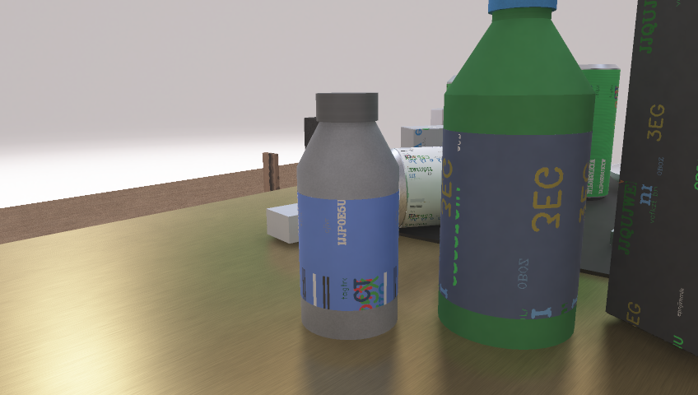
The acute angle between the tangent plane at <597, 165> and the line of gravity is 0°.
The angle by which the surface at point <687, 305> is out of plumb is 0°.
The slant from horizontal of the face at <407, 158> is 34°.
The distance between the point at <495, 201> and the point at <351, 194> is 6.4 cm.
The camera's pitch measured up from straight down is 78°.
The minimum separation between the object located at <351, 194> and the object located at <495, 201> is 2.1 cm.
